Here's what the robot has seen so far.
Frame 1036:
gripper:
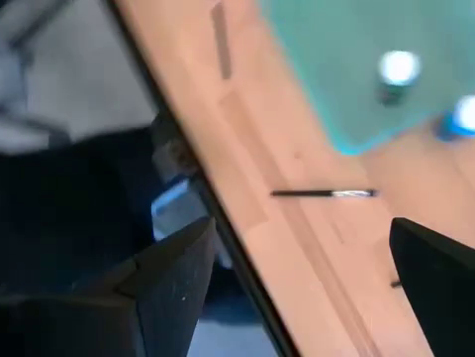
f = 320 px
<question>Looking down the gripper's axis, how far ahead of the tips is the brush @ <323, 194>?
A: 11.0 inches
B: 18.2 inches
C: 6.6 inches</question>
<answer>A: 11.0 inches</answer>
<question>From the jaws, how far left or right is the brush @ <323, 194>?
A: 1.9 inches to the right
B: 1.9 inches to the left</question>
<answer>A: 1.9 inches to the right</answer>
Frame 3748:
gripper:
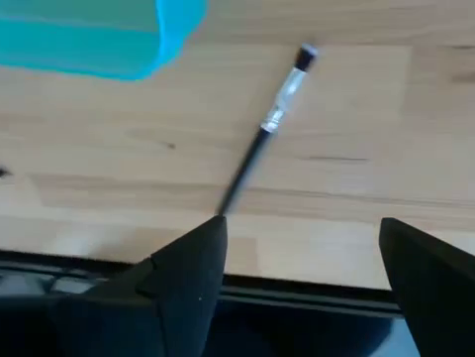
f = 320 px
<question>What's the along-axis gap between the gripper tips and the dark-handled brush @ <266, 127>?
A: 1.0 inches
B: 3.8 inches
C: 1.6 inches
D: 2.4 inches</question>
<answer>B: 3.8 inches</answer>
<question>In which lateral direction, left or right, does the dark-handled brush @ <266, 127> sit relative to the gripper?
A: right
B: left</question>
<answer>B: left</answer>
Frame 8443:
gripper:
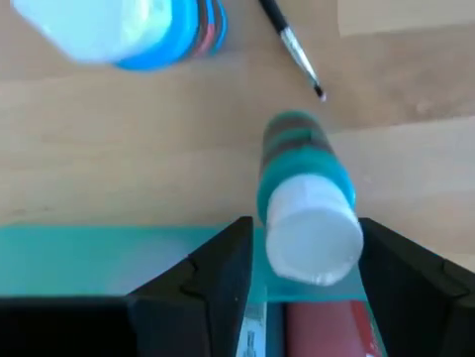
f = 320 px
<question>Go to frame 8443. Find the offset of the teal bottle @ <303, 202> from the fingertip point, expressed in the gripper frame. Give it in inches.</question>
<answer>0.1 inches to the left, 0.8 inches up, 0.7 inches back.</answer>
